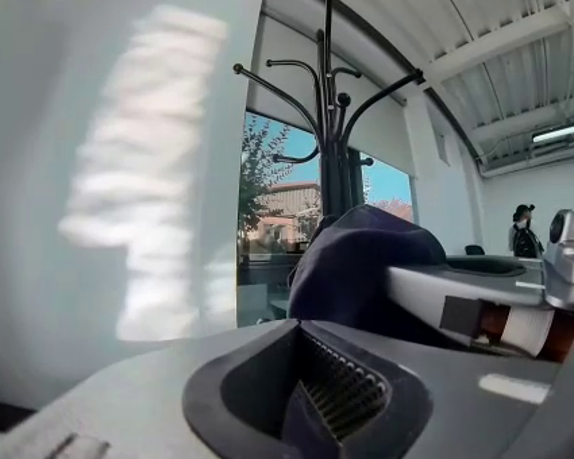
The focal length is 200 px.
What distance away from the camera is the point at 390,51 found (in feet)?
3.930

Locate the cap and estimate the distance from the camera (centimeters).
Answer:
(358, 266), 12.9 centimeters

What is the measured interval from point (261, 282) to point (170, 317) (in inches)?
17.81

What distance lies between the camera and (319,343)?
0.288 feet

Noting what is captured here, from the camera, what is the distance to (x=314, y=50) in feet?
3.359

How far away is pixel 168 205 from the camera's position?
428 mm

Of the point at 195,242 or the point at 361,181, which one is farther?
the point at 361,181

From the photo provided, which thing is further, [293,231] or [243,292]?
[293,231]

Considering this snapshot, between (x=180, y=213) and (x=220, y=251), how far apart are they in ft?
0.426

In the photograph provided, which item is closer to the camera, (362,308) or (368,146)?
(362,308)

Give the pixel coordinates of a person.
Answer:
(522, 230)

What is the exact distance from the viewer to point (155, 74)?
41.6 centimetres

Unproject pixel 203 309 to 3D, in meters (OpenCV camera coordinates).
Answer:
(-0.195, 0.188, 0.442)

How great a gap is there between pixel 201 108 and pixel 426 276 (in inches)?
23.86

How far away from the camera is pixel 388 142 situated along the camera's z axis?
134.1cm

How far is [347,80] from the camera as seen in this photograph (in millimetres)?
1171

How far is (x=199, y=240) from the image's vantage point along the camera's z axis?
0.456 m

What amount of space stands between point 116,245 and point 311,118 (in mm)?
474

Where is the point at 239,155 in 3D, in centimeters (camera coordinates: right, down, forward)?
(-12.9, -19.9, 52.7)
